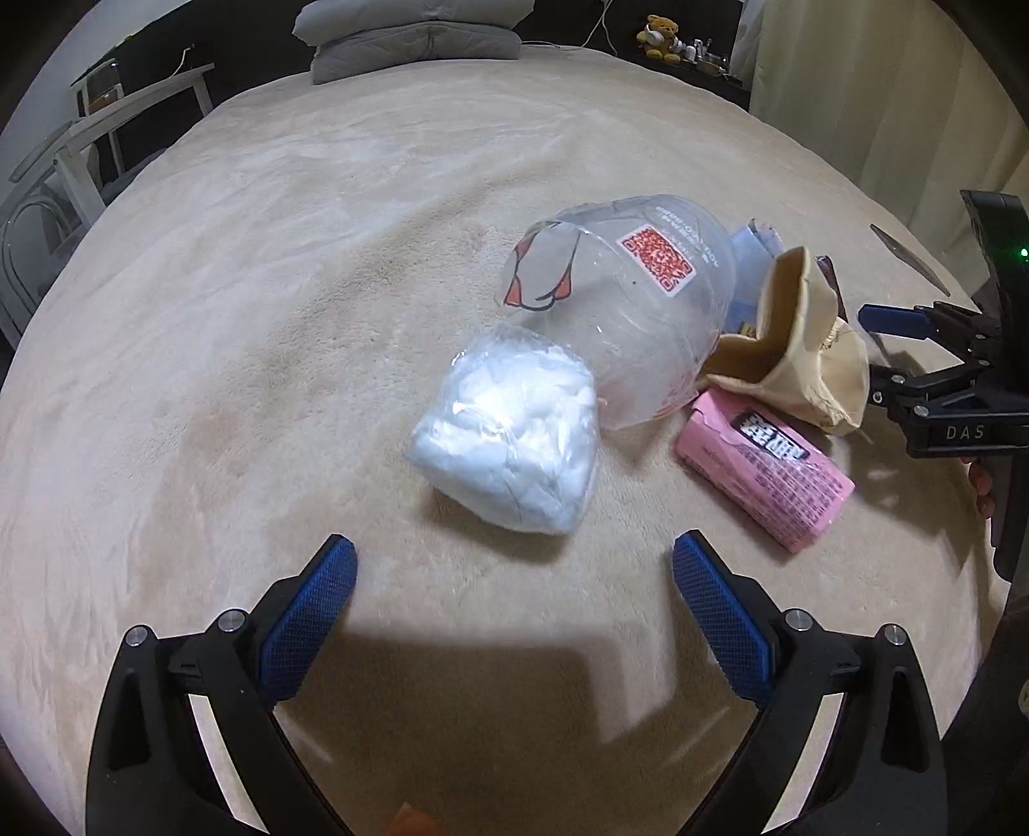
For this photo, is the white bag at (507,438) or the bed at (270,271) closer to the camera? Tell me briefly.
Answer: Going with the white bag.
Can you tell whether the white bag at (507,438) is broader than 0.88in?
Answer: yes
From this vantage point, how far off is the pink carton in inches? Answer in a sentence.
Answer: It's 4.2in away.
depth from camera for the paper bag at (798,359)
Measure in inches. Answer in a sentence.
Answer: That's 3.8in.
